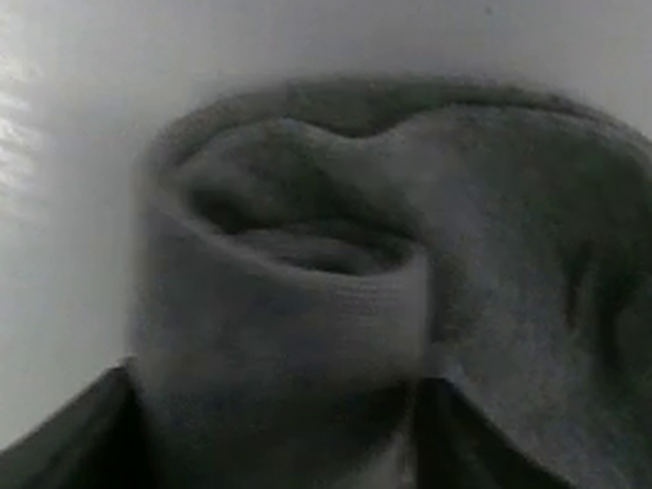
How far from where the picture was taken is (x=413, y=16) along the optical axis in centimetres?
15.1

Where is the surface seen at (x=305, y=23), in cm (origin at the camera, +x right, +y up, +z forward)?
(-0.3, 3.4, 14.9)

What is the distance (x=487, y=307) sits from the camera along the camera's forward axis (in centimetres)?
15.6

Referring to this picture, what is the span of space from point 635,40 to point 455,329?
0.181 feet

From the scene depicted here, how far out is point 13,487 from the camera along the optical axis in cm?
9.5

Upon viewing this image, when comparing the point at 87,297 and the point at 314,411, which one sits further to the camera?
the point at 87,297

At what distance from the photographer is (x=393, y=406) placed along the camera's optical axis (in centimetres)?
13.9

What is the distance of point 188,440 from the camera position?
0.132 meters

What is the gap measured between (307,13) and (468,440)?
7.1 cm

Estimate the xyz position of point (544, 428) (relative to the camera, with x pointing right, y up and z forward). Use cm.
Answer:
(3.8, -3.2, 16.5)

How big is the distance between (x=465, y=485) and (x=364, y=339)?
35mm

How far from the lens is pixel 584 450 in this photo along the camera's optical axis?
0.548 ft

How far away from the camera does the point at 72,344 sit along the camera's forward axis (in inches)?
6.55

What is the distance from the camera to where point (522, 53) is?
156 mm

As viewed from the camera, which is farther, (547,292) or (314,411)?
(547,292)

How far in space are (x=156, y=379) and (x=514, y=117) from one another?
68 millimetres

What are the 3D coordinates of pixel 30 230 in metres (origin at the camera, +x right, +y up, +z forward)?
(-0.048, 0.002, 0.157)

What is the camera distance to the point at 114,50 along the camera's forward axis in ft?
0.484

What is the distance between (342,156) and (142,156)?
0.107ft

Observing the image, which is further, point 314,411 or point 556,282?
point 556,282

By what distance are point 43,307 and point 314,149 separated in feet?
0.180
